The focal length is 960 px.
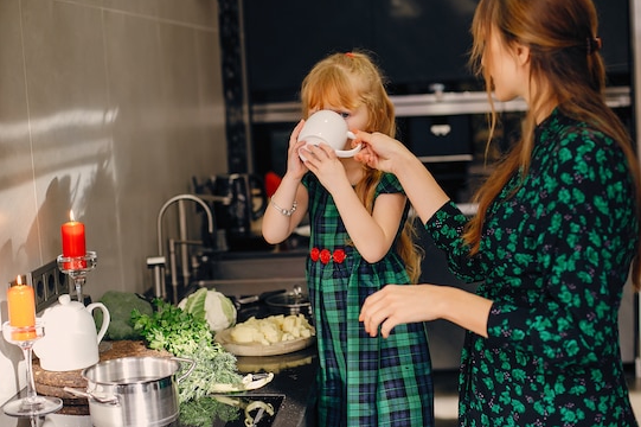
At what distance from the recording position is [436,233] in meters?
1.77

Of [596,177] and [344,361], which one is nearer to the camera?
[596,177]

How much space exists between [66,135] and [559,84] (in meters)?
1.26

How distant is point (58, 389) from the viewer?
187 cm

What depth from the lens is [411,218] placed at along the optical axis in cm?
374

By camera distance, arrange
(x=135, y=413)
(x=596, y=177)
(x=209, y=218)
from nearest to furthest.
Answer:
(x=596, y=177) → (x=135, y=413) → (x=209, y=218)

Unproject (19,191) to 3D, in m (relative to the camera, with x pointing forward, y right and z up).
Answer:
(2.01, -0.63, 0.05)

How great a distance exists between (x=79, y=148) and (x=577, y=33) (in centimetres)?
135

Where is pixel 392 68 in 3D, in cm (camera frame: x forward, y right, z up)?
(465, 35, 70)

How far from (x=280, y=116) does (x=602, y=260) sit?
11.4 ft

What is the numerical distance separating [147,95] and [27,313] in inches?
54.9

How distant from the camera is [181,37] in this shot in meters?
3.49

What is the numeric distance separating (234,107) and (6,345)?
2.63m

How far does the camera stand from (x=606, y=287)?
1.39m

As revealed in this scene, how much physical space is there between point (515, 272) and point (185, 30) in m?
2.33

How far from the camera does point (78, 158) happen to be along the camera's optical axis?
7.74 feet

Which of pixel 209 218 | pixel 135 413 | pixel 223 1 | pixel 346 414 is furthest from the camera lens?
pixel 223 1

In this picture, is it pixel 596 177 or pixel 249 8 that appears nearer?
pixel 596 177

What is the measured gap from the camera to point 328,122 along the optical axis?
1.94 m

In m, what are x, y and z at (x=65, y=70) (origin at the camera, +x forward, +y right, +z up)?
(2.29, -0.61, 0.34)

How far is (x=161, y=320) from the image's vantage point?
2050mm

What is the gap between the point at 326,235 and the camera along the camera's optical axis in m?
2.19

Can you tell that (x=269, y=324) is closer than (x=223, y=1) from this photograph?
Yes
